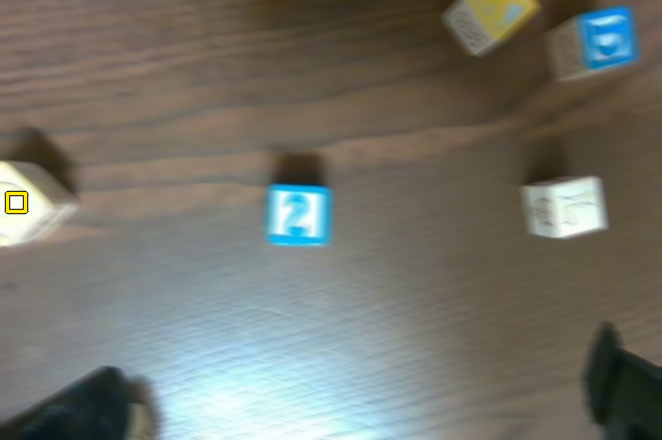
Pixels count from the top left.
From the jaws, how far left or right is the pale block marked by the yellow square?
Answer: 155 millimetres left
